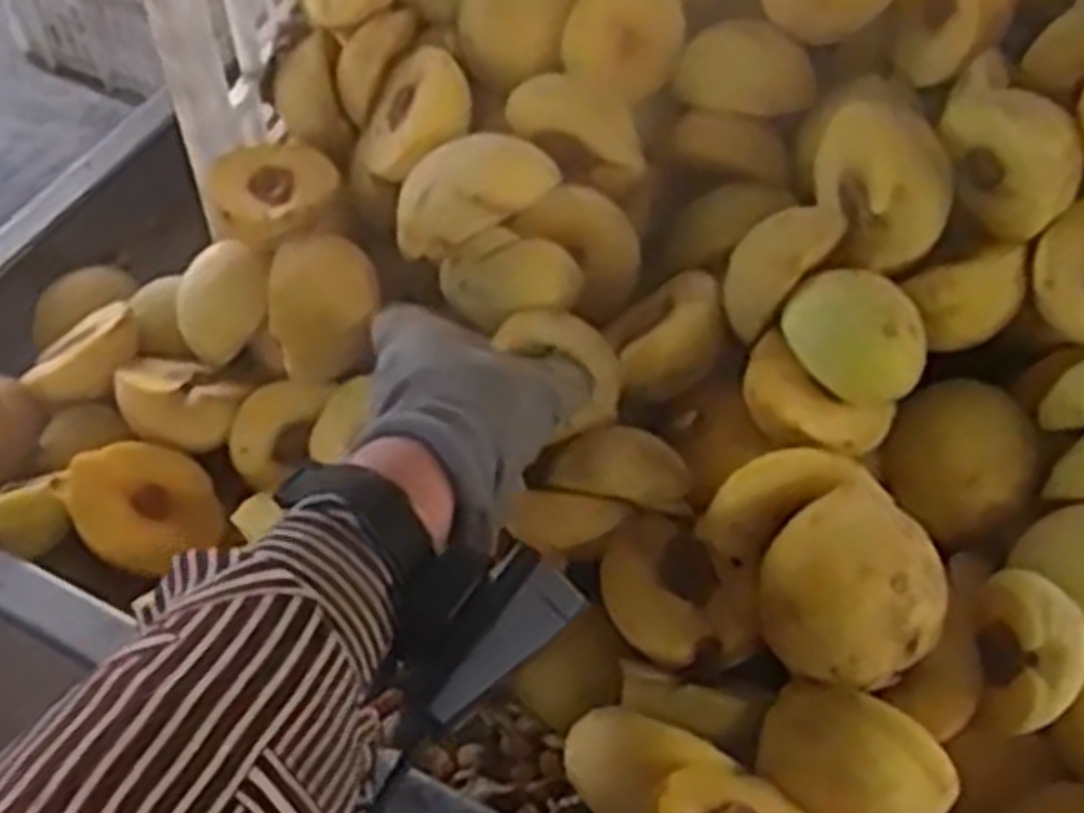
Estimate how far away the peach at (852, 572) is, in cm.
49.7
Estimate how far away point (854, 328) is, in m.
0.51
